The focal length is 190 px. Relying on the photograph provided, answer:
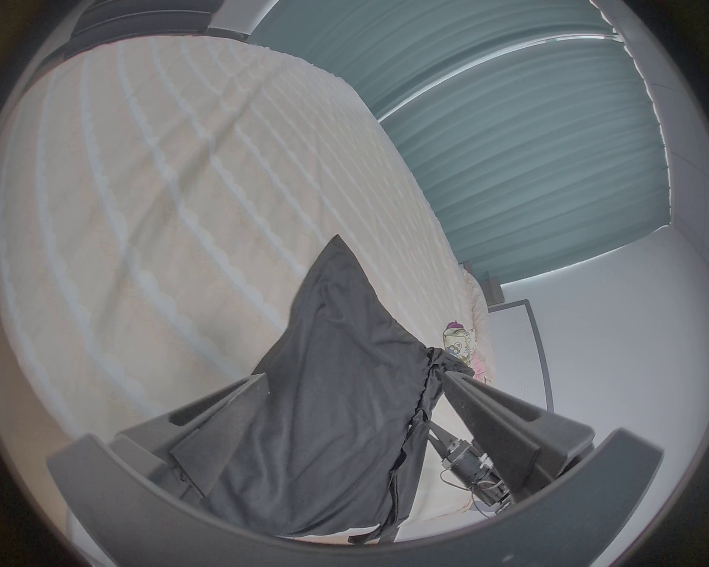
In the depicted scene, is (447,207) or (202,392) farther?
(447,207)

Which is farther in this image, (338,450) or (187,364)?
(338,450)

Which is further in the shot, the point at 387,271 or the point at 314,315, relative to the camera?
the point at 387,271

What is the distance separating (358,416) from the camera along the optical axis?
0.27m

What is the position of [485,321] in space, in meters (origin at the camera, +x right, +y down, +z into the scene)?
(0.846, 0.243, 1.071)

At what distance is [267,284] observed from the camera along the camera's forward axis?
8.84 inches

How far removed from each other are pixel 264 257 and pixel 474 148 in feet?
5.15

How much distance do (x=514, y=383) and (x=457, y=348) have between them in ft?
2.76

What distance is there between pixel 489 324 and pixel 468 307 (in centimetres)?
55.6

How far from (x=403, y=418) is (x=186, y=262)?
1.474 ft

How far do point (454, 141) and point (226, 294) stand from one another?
1.60 meters

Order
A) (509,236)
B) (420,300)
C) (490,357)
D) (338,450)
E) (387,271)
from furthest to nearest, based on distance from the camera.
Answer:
1. (509,236)
2. (490,357)
3. (420,300)
4. (387,271)
5. (338,450)

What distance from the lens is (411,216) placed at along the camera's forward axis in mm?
736

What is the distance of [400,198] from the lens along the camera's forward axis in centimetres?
70.3

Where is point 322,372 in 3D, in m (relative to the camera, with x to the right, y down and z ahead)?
(-0.042, 0.121, 0.246)

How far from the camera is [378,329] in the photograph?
354 mm

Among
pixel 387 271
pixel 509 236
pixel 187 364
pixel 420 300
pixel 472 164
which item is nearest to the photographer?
pixel 187 364

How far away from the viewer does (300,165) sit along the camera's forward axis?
32.4cm

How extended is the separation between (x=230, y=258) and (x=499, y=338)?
1.67 m

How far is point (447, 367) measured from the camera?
49.0cm

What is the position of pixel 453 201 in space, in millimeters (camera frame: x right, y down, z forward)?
(795, -656, 1355)

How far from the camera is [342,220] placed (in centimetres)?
37.5

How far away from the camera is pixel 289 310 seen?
23.8cm
